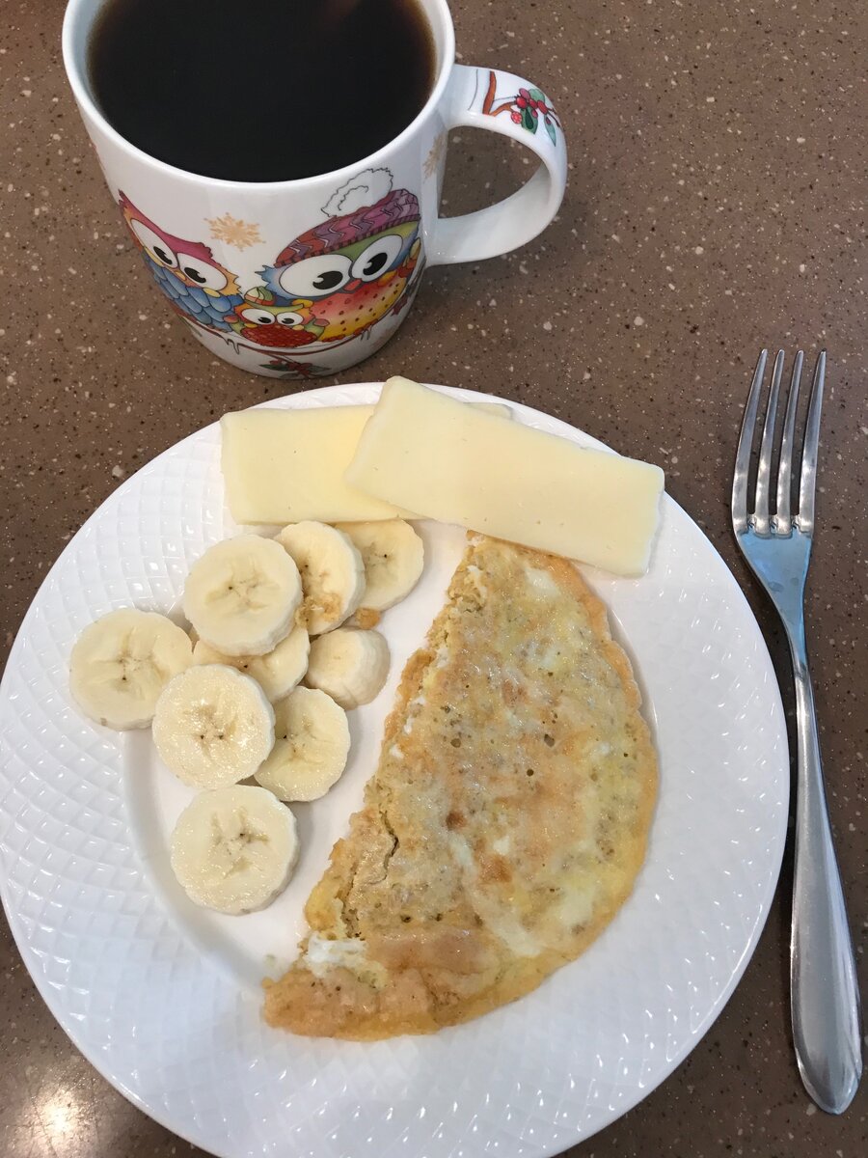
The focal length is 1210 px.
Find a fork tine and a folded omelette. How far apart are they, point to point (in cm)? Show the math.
Fork tine: pixel (745, 447), depth: about 34.0 cm
Folded omelette: pixel (480, 814), depth: about 30.3 cm
Gap across the image: about 12.2 cm
Depth gap = 34.0 - 30.3 = 3.7 cm
Straight-line distance = sqrt(gap across the image^2 + depth gap^2) = sqrt(12.2^2 + 3.7^2) = 12.7 cm
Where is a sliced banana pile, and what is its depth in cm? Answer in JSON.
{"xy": [254, 689], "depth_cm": 29.4}
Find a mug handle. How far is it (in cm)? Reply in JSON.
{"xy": [522, 126], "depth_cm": 27.3}
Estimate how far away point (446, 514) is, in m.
0.313
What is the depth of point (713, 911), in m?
0.285
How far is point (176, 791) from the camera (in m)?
0.300
